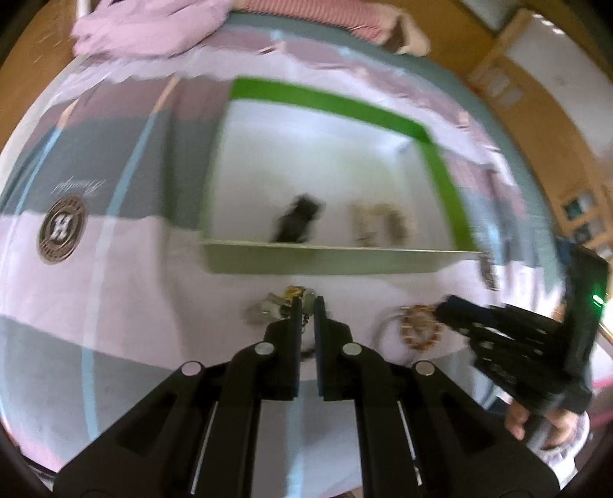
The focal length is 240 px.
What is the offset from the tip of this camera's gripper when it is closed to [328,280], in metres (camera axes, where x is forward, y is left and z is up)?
(0.098, -0.021, -0.002)

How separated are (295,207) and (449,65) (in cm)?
172.0

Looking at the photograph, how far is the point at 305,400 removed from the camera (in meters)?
0.176

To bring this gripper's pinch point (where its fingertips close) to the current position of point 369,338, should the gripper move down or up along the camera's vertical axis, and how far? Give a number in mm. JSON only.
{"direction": "down", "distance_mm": 60}

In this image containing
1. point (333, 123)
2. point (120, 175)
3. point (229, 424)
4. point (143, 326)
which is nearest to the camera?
point (229, 424)

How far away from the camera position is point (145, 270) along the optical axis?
0.570 ft

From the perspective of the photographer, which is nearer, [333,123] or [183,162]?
[183,162]

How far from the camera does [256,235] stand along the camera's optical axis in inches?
8.77

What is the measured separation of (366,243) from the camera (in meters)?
0.257

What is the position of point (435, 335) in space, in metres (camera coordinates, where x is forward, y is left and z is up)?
(0.241, -0.157, -0.112)

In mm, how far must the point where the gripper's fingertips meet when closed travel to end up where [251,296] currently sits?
85

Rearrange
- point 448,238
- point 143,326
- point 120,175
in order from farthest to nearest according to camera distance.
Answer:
point 448,238, point 120,175, point 143,326

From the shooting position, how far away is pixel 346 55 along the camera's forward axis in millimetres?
491

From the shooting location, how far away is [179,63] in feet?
0.984

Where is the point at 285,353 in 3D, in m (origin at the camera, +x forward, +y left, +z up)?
(0.082, 0.008, -0.041)

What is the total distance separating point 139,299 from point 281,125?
267 millimetres

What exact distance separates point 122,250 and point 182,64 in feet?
1.217

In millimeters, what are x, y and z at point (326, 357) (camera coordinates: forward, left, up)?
(79, -7, -41)

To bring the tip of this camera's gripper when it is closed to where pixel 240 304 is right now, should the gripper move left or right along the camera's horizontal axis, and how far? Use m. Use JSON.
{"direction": "left", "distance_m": 0.057}

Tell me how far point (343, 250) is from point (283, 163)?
0.152 meters

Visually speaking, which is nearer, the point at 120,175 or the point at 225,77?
the point at 120,175

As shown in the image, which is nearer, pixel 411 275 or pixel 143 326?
pixel 143 326

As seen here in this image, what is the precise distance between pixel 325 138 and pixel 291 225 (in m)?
0.198

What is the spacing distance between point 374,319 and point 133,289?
0.770ft

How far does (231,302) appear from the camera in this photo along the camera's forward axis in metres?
0.193

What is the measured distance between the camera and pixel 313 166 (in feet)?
0.921

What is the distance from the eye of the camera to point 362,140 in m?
0.323
